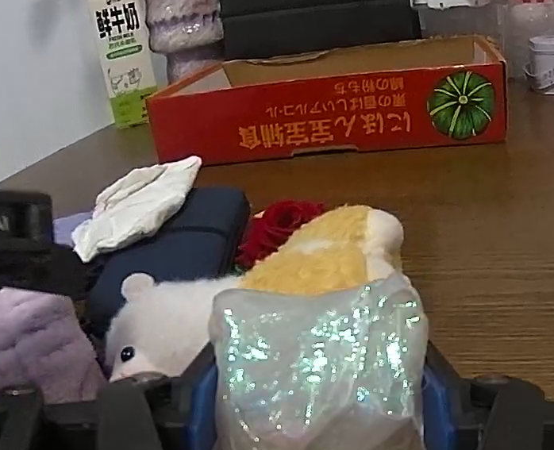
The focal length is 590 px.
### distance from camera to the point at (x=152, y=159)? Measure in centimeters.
62.1

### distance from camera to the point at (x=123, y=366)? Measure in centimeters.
20.7

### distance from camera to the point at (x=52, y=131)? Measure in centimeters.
108.1

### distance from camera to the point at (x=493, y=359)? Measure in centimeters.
22.5

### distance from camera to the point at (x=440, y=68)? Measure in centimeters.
46.2

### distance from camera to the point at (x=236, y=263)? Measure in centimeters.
31.2

